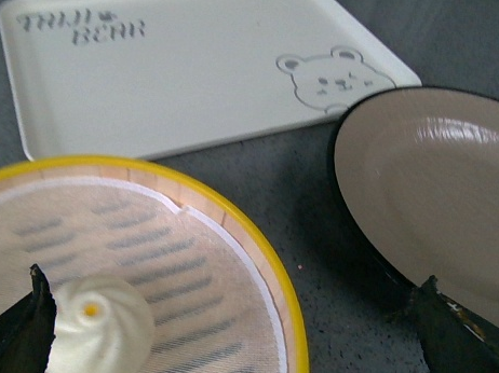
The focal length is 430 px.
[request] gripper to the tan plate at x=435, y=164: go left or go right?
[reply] The tan plate at x=435, y=164? right.
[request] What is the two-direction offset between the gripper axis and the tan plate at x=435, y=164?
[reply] Shift 18.0 centimetres right and 6.4 centimetres down.
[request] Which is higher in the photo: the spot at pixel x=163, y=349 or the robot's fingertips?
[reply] In the photo, the robot's fingertips appear higher than the spot at pixel x=163, y=349.
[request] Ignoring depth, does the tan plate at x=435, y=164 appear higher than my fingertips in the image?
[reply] Yes.
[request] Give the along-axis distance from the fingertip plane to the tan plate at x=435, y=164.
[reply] 22.7 centimetres more.
